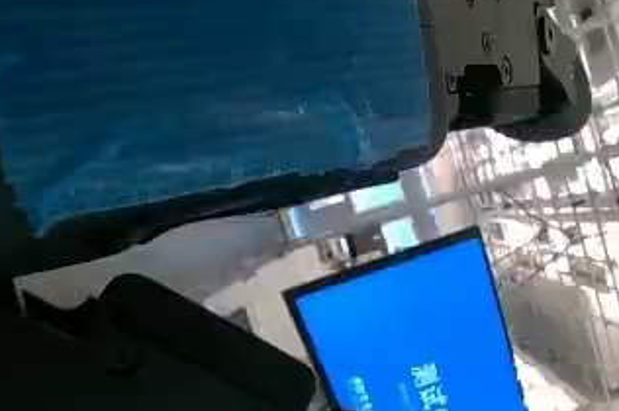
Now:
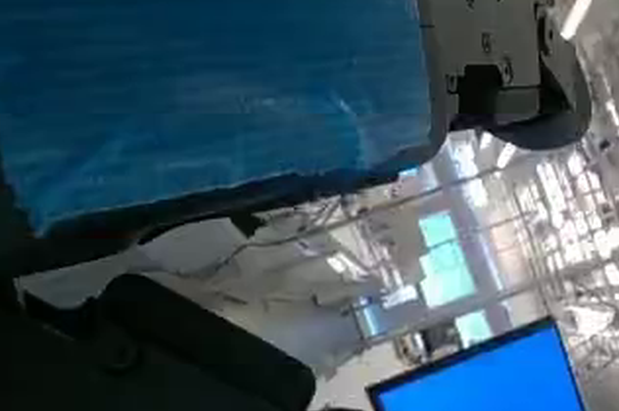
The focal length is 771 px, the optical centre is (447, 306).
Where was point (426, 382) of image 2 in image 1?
[348, 287]
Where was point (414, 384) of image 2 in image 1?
[335, 288]
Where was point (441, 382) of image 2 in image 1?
[364, 289]
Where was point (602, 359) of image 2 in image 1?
[526, 271]
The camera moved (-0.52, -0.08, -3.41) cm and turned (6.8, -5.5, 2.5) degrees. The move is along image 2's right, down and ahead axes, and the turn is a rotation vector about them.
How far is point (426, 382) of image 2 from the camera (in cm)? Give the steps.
Match in image 1: (348, 287)
Lens distortion: small
Corrected for the turn = (348, 287) rotated by (-6.8, 5.5, -2.5) degrees = (424, 381)
Parallax in x = 424 - 426 = -2 px, too small to triangulate
Estimated depth: about 133.1 cm
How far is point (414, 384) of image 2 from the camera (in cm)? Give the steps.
Match in image 1: (335, 288)
Lens distortion: small
Corrected for the turn = (335, 288) rotated by (-6.8, 5.5, -2.5) degrees = (411, 383)
Parallax in x = 411 - 414 = -3 px, too small to triangulate
Estimated depth: about 132.8 cm
